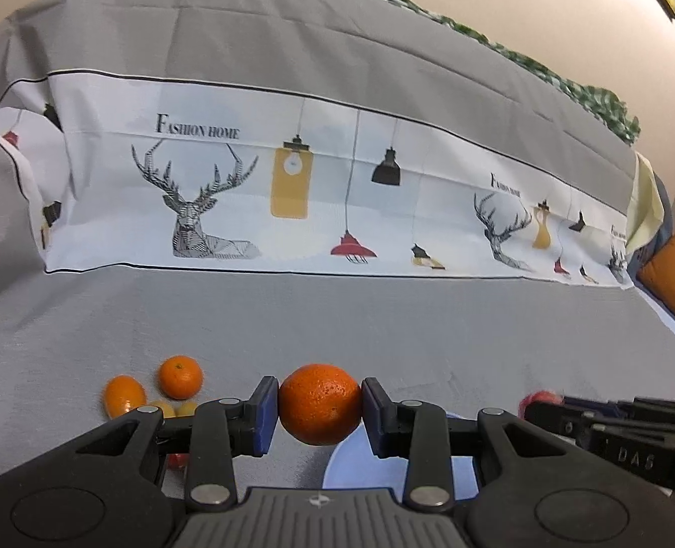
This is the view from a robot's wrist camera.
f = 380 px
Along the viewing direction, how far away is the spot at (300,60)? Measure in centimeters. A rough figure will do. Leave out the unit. 52
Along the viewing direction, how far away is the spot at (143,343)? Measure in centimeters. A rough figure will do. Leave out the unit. 32
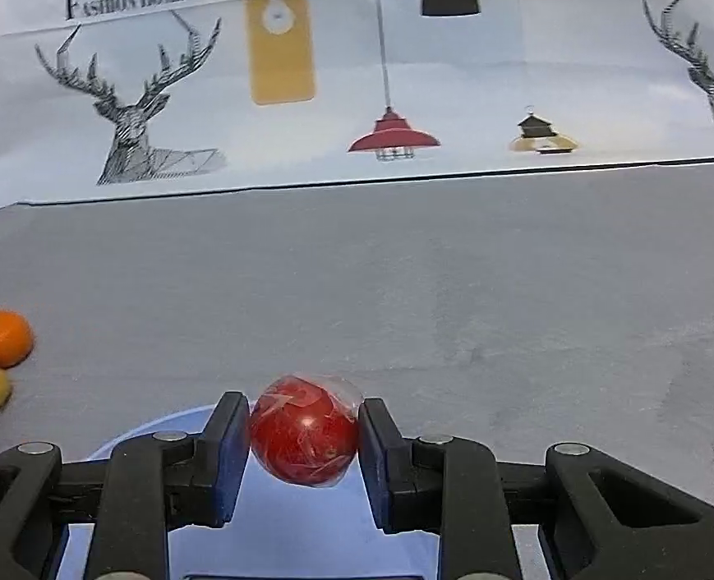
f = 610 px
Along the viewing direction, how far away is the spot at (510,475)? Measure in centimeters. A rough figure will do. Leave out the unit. 10
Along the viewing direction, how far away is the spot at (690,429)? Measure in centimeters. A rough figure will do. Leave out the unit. 29
